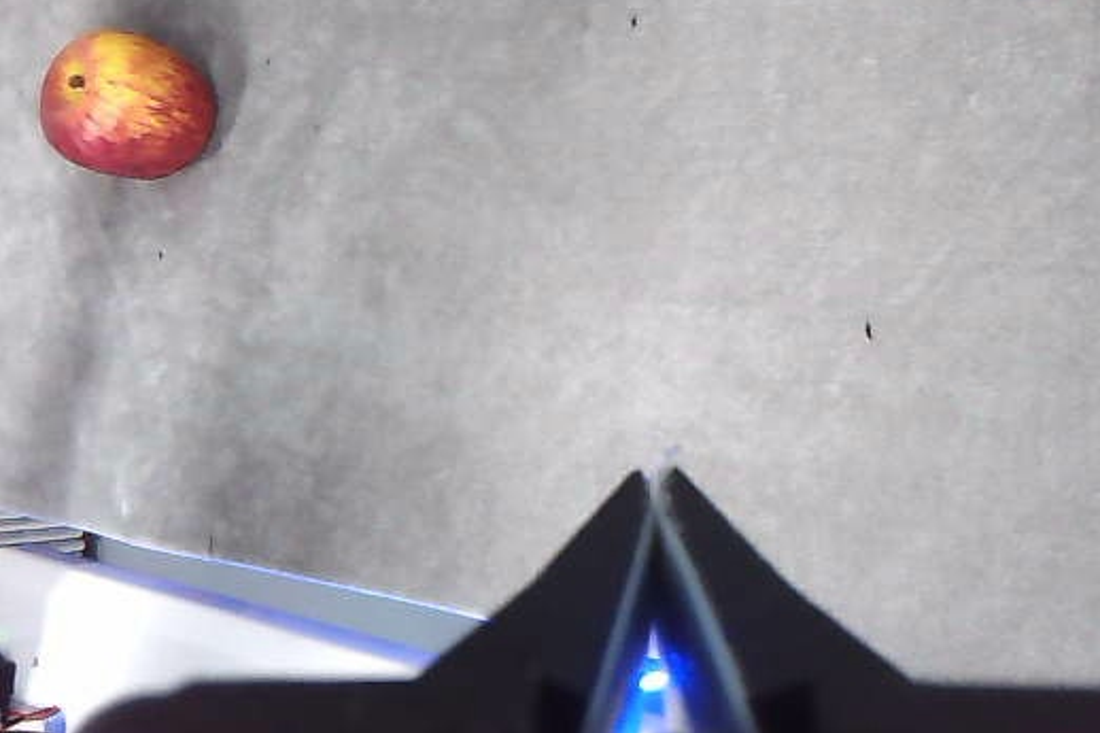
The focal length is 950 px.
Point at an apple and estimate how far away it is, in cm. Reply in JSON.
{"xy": [128, 103], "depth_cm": 46.3}
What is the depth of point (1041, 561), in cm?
31.6
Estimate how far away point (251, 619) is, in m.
0.47
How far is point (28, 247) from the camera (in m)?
0.58
